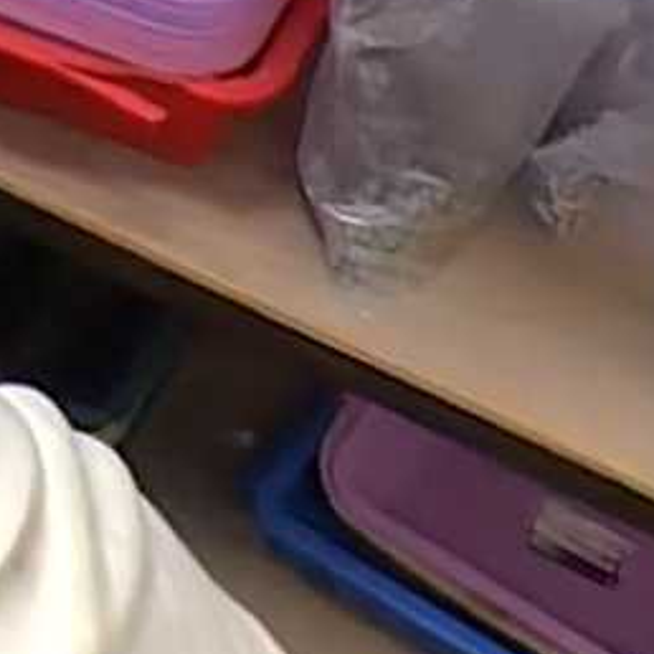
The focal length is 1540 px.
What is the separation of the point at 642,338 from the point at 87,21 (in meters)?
0.295

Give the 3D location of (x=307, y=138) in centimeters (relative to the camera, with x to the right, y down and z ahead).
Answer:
(-0.9, -9.2, 74.1)

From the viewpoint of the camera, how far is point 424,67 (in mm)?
663

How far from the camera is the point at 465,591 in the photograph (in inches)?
39.54

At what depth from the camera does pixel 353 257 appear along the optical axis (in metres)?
0.718

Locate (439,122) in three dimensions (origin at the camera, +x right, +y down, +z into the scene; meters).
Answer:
(0.055, -0.099, 0.743)

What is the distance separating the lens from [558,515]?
42.77 inches

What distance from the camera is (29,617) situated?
0.185 meters

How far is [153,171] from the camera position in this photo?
74.9 centimetres

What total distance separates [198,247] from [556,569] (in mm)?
464

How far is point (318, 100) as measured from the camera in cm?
73.7

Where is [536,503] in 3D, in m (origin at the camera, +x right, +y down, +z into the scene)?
(0.148, 0.124, 1.098)

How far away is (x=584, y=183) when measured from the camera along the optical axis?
0.739m

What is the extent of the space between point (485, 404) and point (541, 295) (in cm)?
6.5

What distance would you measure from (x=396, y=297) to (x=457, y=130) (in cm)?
8.8

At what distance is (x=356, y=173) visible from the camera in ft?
2.373

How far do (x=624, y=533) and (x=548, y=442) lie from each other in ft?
1.321

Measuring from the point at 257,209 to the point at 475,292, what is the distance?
0.113 metres
